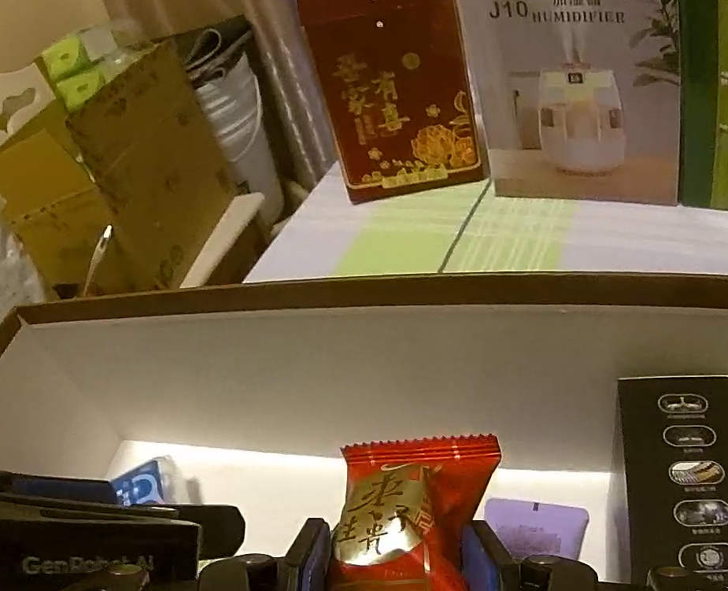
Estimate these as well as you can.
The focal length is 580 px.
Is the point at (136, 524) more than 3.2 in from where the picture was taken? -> yes
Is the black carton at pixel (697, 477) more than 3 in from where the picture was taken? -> yes
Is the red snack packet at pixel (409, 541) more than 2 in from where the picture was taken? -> yes
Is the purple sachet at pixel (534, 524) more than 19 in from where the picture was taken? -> no
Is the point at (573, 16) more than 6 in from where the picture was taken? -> yes
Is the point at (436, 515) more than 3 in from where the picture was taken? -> yes
